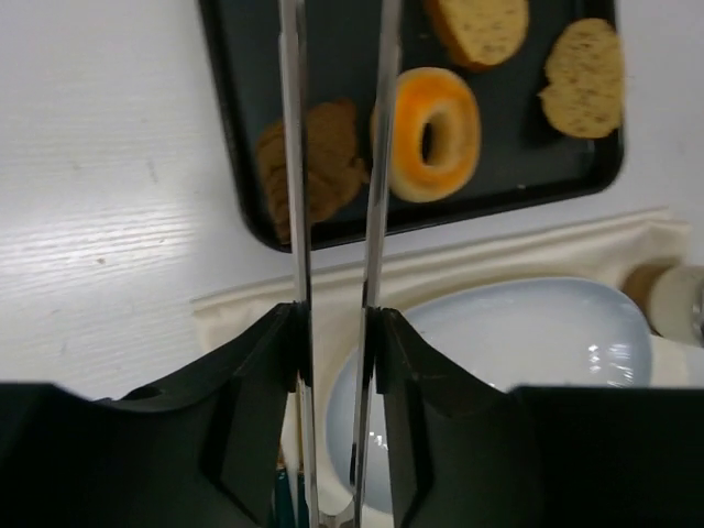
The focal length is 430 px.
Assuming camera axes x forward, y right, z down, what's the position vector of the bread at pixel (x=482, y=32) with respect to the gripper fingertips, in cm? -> (17.8, 10.6, -19.7)
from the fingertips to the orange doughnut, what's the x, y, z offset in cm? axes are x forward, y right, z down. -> (15.6, 6.4, -13.6)
